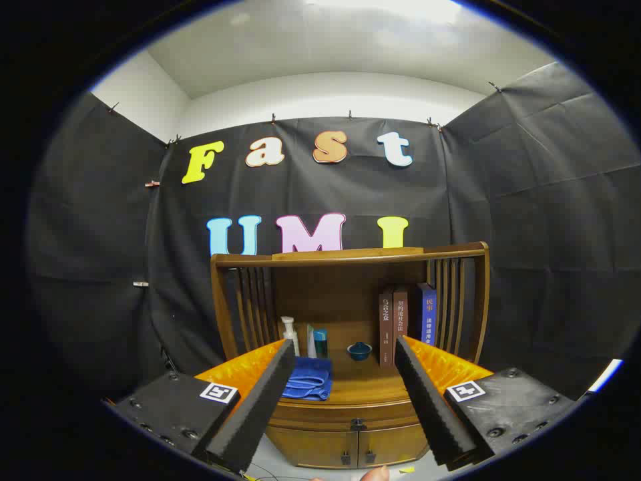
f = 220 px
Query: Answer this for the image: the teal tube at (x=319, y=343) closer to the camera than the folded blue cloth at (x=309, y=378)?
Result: no
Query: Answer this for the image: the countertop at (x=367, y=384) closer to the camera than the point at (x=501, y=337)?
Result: yes
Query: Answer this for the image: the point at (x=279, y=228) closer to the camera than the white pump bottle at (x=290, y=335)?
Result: no
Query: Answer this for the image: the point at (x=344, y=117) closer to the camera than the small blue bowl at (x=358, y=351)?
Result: no
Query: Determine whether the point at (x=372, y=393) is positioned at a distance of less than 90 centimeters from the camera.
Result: yes
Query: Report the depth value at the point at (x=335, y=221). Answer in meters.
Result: 1.062
